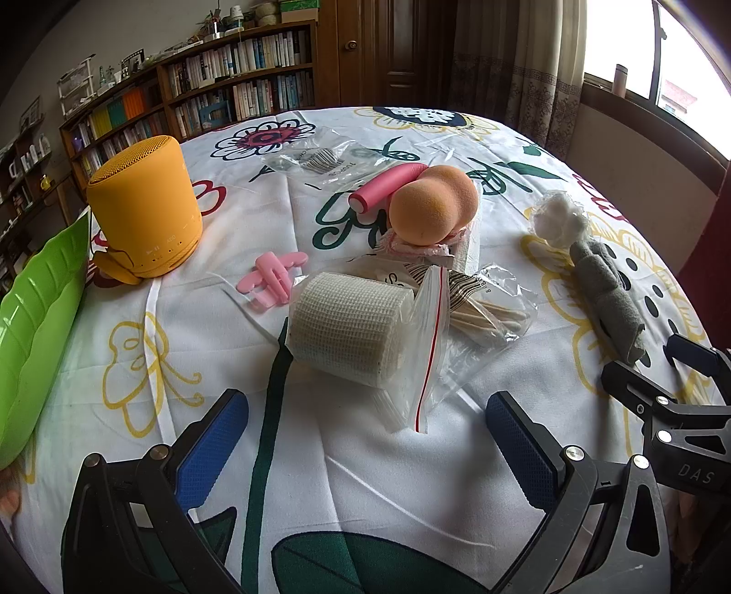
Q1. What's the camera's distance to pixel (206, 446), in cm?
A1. 7.2 centimeters

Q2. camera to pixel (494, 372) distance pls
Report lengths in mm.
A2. 117 millimeters

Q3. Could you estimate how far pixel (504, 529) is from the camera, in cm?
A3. 7.4 centimeters

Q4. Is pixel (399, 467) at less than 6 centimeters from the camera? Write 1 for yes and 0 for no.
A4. 0

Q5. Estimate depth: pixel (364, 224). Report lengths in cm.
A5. 18.2 centimeters

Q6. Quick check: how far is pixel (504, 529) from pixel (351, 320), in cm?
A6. 10.1 centimeters

